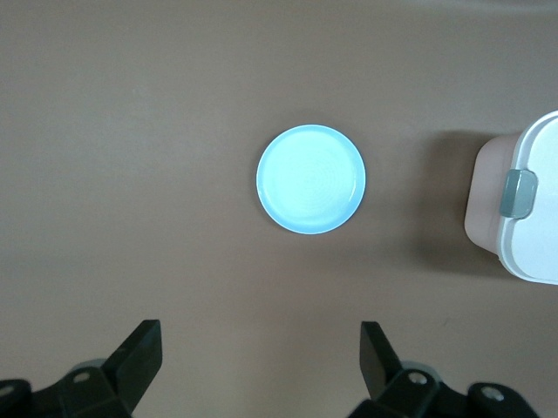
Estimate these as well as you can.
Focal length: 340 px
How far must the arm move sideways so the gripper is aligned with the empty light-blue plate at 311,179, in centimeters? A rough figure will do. For the empty light-blue plate at 311,179: 6 cm to the right.
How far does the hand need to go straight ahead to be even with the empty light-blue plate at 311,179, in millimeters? 434 mm in the pointing direction.
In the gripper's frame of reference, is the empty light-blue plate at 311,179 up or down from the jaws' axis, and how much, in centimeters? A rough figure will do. The up/down move of the end effector in its own frame that lines it up with the empty light-blue plate at 311,179 is 8 cm up.
